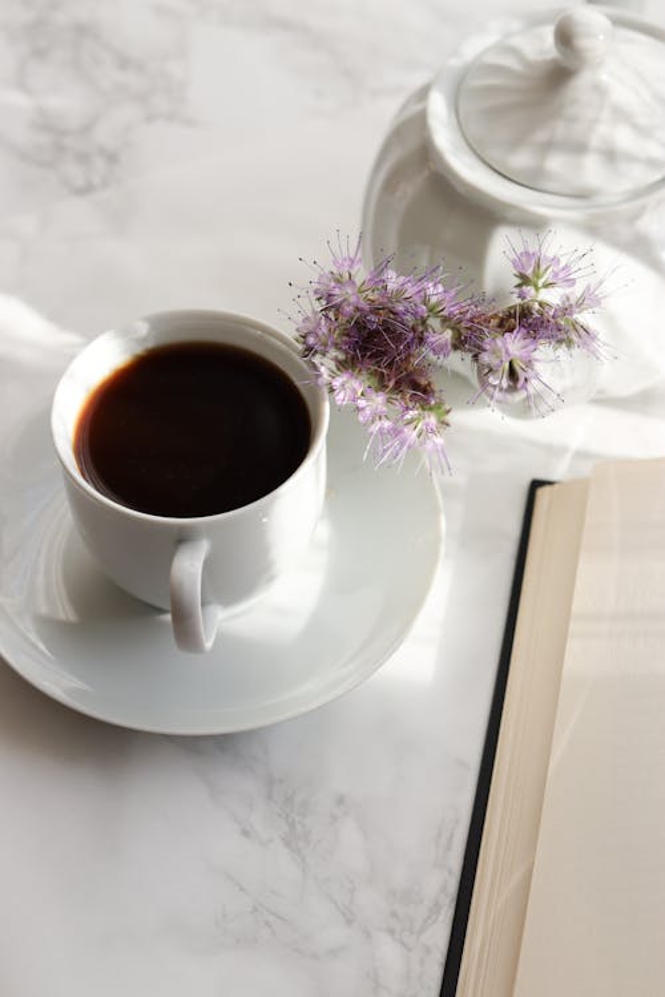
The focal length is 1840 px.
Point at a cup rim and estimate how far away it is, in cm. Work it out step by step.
Position in the image: (213, 516)
Edge pixels: (56, 449), (322, 388)
Span in the image = √((322 − 56)² + (449 − 388)²) = 273 px
True span ≈ 8.6 cm
Distance = focal length × true span / span in the image = 1840 × 8.6 / 273 = 58.0 cm
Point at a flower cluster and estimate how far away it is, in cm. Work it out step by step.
Position in the image: (427, 330)
Edge pixels: (310, 359), (600, 301)
Span in the image = √((600 − 310)² + (359 − 301)²) = 296 px
True span ≈ 8.9 cm
Distance = focal length × true span / span in the image = 1840 × 8.9 / 296 = 55.3 cm
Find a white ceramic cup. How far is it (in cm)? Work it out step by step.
Position in the image: (202, 543)
Edge pixels: (168, 314), (210, 646)
Span in the image = √((210 − 168)² + (646 − 314)²) = 335 px
True span ≈ 10.4 cm
Distance = focal length × true span / span in the image = 1840 × 10.4 / 335 = 57.1 cm
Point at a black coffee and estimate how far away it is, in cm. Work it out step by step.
Position in the image: (192, 431)
Edge pixels: (75, 444), (309, 415)
Span in the image = √((309 − 75)² + (444 − 415)²) = 236 px
True span ≈ 7.5 cm
Distance = focal length × true span / span in the image = 1840 × 7.5 / 236 = 58.5 cm
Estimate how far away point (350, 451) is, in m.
0.642
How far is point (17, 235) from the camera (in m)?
0.728
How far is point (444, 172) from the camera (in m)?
0.589
